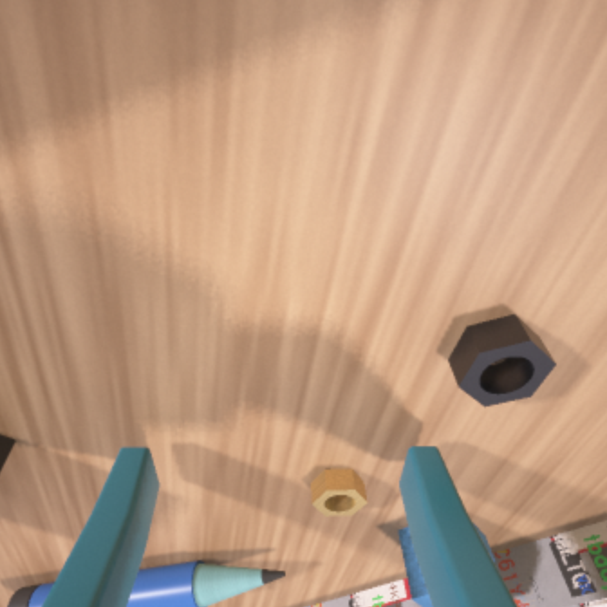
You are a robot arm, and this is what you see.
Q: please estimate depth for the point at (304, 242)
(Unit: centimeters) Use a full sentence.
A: The distance between the lens and the point at (304, 242) is 8.6 cm.
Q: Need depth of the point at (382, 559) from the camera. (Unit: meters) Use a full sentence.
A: The point at (382, 559) lies at roughly 0.158 m from the camera.
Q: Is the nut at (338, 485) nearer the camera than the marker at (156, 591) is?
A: Yes
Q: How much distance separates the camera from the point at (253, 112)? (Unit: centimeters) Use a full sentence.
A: The distance from the camera to the point at (253, 112) is 7.4 cm.
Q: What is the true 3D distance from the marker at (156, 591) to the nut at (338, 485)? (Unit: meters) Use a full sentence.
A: The segment joining the marker at (156, 591) and the nut at (338, 485) has a length of 0.076 m.
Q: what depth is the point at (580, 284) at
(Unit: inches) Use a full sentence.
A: The range from the camera to the point at (580, 284) is 3.7 in.
